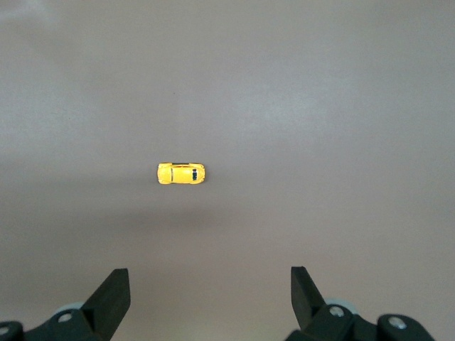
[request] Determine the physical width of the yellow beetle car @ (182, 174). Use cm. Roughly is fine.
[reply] Width-wise, the yellow beetle car @ (182, 174) comes in at 4 centimeters.
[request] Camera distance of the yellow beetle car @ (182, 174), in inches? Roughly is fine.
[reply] The range from the camera to the yellow beetle car @ (182, 174) is 23 inches.
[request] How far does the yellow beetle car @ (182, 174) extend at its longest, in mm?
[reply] The actual length of the yellow beetle car @ (182, 174) is close to 103 millimeters.
